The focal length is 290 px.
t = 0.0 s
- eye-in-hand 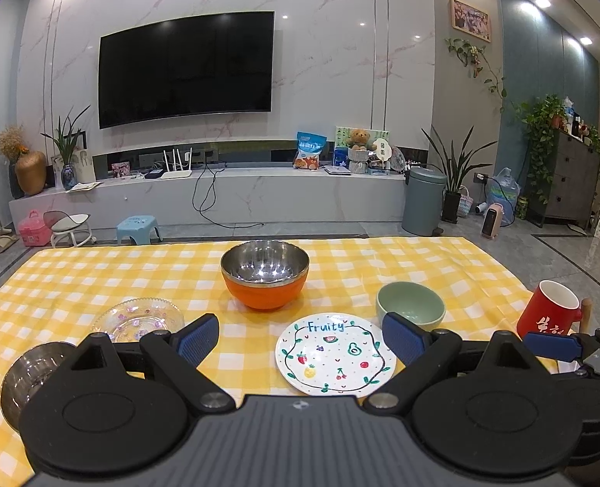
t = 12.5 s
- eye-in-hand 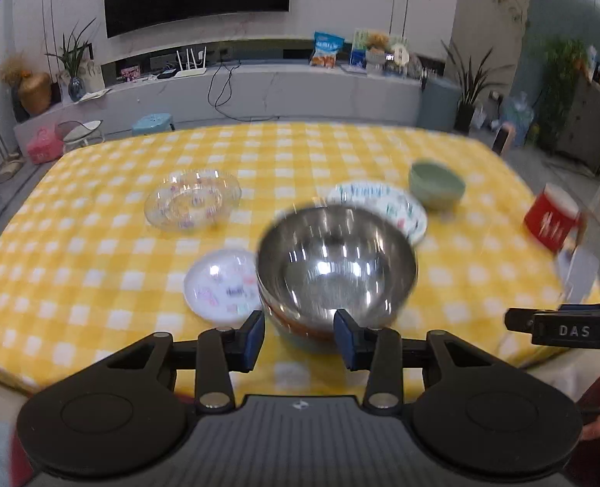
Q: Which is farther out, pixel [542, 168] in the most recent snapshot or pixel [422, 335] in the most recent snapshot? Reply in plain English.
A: That would be pixel [542, 168] in the most recent snapshot.
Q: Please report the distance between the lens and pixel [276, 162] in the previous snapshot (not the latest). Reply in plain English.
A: Depth: 188.4 cm.
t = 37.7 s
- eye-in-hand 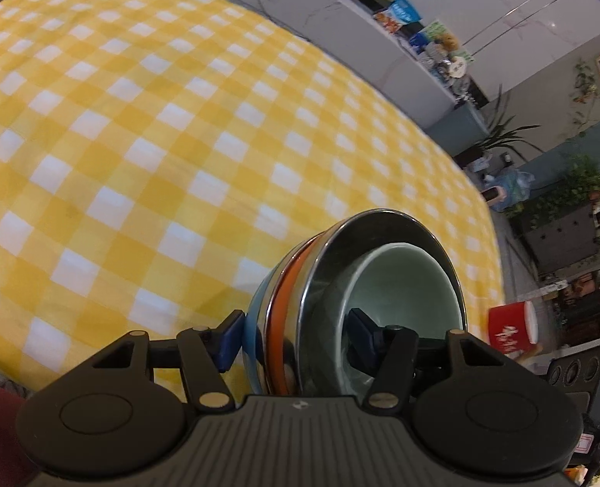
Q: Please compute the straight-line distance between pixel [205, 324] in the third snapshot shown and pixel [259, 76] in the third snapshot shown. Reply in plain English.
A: Best guess: 28.4 cm.
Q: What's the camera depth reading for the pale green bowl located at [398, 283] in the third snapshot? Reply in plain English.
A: Looks like 15.2 cm.
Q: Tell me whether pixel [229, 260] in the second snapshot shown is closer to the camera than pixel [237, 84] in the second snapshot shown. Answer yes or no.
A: Yes
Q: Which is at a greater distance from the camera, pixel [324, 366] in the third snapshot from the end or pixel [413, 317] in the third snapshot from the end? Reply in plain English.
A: Pixel [413, 317] in the third snapshot from the end, by depth.
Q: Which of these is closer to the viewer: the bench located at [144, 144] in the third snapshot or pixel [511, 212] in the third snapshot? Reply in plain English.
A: the bench located at [144, 144] in the third snapshot
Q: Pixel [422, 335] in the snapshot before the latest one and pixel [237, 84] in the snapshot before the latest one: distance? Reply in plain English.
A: Roughly 166.4 cm in a straight line.
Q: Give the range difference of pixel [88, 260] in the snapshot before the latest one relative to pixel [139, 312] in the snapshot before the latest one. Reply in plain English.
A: Roughly 4.3 cm.
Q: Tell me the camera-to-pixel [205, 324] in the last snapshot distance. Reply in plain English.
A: 18.0 cm or so.
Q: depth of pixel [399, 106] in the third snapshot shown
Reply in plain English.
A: 156.3 cm or so.
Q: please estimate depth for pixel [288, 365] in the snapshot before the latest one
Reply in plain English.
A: 24.6 cm.
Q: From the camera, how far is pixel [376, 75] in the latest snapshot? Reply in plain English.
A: It's 142.2 cm away.
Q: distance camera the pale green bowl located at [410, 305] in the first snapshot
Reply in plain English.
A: The pale green bowl located at [410, 305] in the first snapshot sits about 39.7 cm away.
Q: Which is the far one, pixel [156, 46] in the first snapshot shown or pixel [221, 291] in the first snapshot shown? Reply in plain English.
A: Pixel [156, 46] in the first snapshot shown sits farther back.
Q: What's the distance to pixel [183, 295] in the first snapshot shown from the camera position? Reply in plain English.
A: Roughly 44.2 cm.
